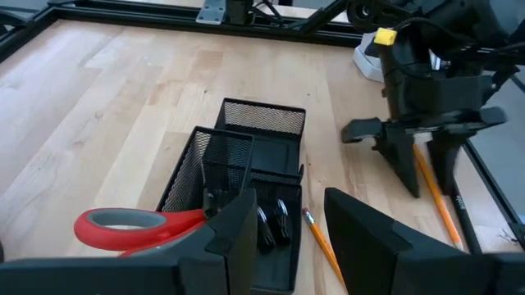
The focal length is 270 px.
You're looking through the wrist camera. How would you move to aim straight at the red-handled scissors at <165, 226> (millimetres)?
66 millimetres left and 36 millimetres down, then it's aligned.
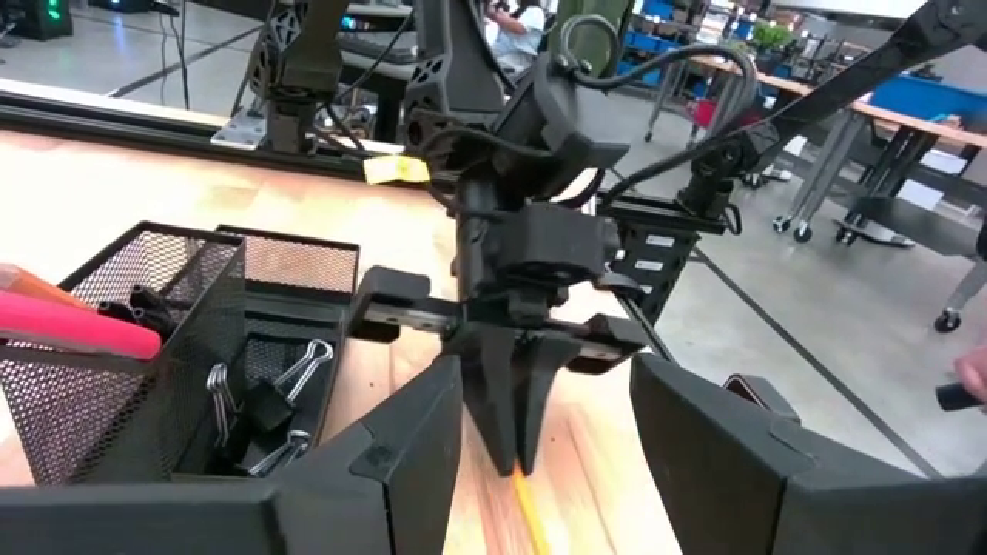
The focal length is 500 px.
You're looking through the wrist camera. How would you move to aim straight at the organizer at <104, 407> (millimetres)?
153 millimetres left and 48 millimetres down, then it's aligned.
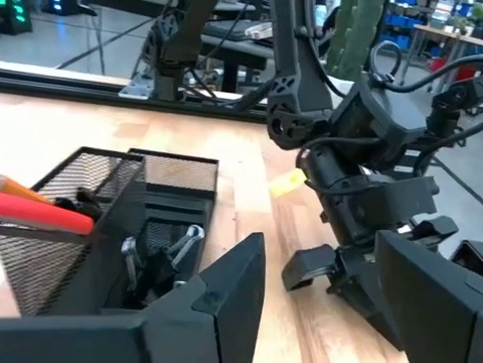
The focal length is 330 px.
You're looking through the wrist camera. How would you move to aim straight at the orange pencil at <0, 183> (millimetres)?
131 millimetres left and 10 millimetres up, then it's aligned.
